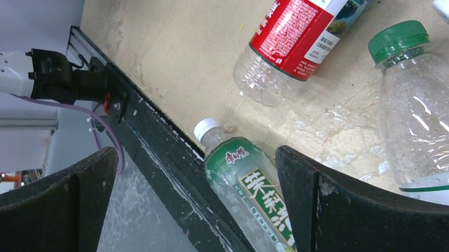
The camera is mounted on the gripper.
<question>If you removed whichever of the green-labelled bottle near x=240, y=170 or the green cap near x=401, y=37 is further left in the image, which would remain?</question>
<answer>the green cap</answer>
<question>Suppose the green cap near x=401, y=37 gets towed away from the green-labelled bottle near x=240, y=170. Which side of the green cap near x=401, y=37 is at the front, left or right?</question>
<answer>right</answer>
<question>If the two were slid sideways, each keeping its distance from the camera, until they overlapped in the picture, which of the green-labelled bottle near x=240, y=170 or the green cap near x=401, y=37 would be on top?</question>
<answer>the green cap</answer>
